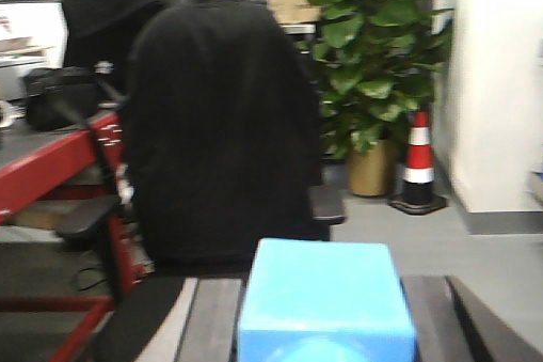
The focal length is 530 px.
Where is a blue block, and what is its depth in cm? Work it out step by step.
Pixel: (325, 328)
Edge pixels: (238, 342), (415, 342)
Size in the image = 415 - 238 = 177 px
True size ≈ 2.9 cm
Distance from the camera = focal length · true size / size in the image = 530 · 2.9 / 177 = 8.7 cm
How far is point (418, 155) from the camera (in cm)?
251.2
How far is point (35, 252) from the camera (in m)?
2.332
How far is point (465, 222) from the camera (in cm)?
238.6
